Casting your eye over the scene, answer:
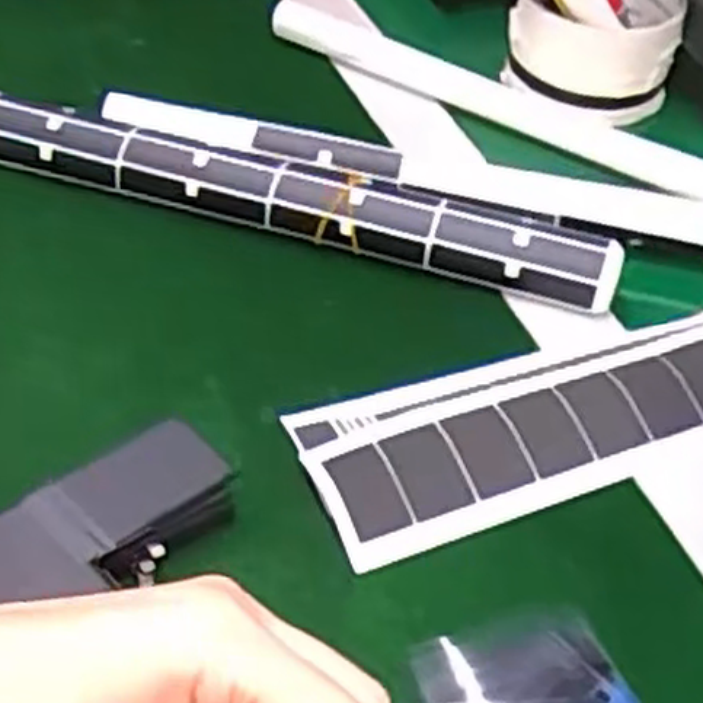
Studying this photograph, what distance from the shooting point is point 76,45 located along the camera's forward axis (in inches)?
25.27

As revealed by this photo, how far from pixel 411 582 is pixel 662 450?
4.58 inches

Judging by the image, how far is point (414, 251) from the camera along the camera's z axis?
50.0 centimetres

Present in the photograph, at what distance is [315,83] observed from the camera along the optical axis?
24.43 inches

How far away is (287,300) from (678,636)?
20.4 cm

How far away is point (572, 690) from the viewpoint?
14.01 inches

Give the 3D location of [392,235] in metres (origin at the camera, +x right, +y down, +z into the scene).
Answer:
(0.018, -0.051, 0.499)

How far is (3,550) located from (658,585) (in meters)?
0.218

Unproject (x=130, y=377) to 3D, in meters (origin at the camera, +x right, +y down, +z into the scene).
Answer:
(-0.087, 0.010, 0.441)

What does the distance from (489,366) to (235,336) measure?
103 mm

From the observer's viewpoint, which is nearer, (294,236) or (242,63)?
(294,236)

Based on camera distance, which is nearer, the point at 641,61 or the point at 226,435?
the point at 226,435

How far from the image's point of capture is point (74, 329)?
0.455 metres

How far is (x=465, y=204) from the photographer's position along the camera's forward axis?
1.681 feet

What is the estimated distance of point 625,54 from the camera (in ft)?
1.962

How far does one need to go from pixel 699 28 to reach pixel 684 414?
31.3cm

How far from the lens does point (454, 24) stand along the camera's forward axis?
0.730m

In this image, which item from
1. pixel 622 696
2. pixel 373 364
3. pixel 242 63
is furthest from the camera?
pixel 242 63

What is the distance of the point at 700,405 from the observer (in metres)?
0.450

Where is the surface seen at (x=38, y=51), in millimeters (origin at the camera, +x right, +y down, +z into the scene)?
(-177, -170, 636)

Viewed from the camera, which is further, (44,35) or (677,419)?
(44,35)

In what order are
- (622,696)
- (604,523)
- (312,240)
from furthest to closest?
(312,240)
(604,523)
(622,696)

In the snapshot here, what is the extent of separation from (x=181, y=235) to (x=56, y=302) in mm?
71
